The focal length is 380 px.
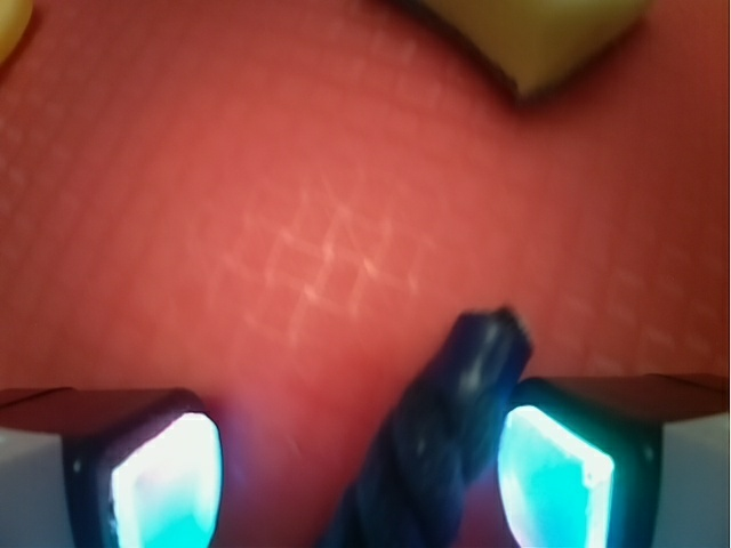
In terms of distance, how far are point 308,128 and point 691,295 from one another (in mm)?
82

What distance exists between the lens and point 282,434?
0.067 metres

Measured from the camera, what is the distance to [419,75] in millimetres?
77

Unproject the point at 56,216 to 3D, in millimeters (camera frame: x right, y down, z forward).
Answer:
(-61, -13, 75)

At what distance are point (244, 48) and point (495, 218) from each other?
0.064 m

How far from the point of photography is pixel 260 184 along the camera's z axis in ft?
0.241

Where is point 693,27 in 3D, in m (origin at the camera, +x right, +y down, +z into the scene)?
(0.085, -0.062, 0.078)

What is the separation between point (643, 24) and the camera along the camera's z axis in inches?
3.09

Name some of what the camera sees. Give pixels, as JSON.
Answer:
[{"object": "blue rope", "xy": [446, 445]}]

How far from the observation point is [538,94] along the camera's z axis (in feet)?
0.244

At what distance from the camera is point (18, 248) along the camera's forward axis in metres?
0.074

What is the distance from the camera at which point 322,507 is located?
0.213 feet

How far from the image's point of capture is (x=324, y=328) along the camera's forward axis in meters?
0.069

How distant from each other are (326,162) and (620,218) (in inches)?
2.31
